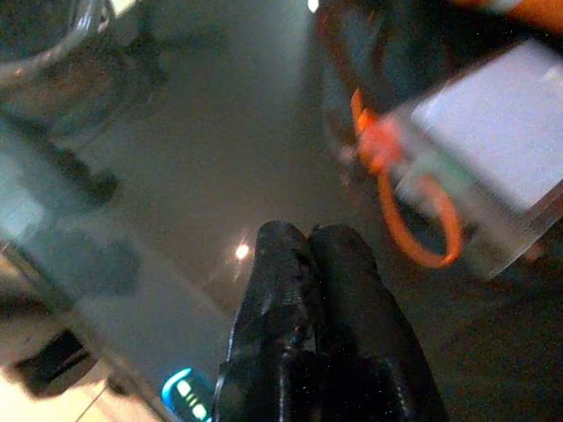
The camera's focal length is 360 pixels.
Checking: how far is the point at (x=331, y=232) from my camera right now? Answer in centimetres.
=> 9.2
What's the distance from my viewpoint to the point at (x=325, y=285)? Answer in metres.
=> 0.069
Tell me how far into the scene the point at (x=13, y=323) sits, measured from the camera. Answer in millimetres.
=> 286
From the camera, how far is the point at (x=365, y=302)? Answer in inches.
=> 2.6
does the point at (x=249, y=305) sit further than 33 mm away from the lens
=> Yes.
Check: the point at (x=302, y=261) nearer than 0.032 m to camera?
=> No.
